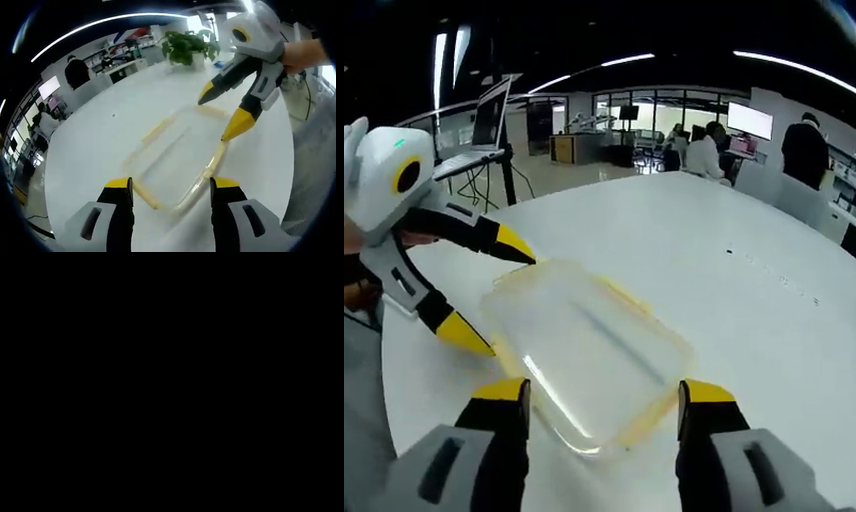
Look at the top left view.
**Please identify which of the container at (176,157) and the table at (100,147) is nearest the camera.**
the container

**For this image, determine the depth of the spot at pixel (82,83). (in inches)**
60.3 inches

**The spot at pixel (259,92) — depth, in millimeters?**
96 millimeters

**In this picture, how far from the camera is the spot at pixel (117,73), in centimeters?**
305.5 centimeters

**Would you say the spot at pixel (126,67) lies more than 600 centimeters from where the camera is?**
no

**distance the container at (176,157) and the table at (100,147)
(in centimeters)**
23.5 centimeters

